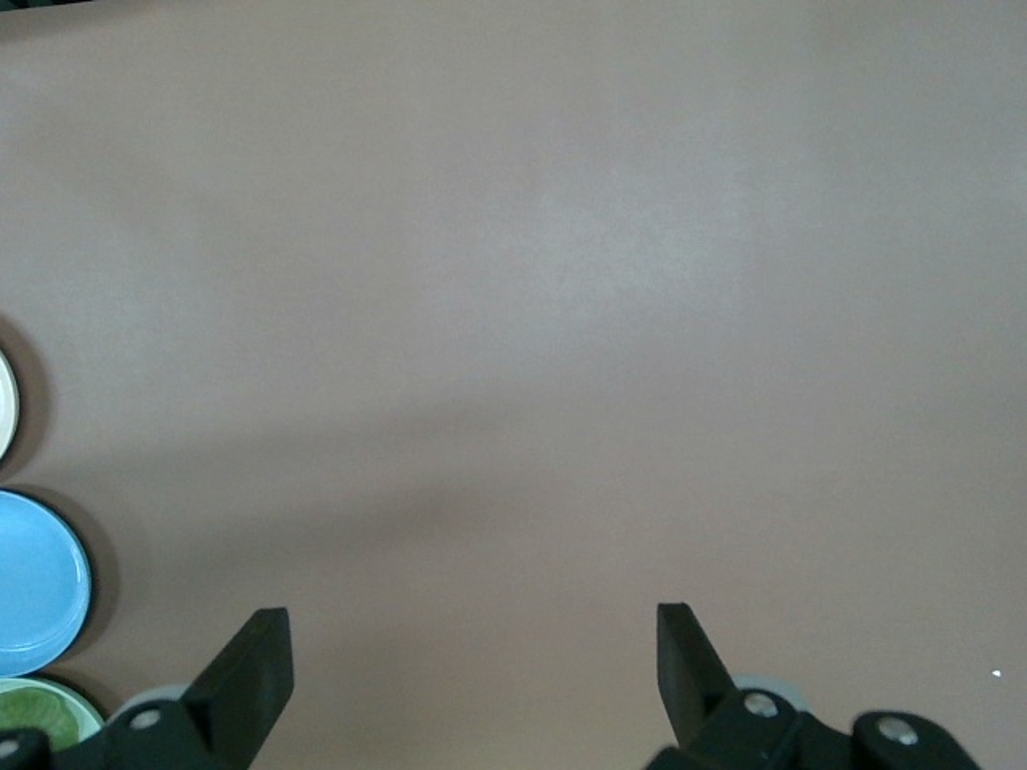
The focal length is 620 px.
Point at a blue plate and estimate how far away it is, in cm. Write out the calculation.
Position in the image: (44, 565)
Edges: (45, 507), (45, 664)
Size in pixels = 664 - 507 = 157 px
True size: about 16.6 cm
Distance = focal length * true size / size in pixels = 620 * 16.6 / 157 = 65.6 cm
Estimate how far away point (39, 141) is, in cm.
60.3
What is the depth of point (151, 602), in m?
0.65
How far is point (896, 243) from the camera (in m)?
0.61
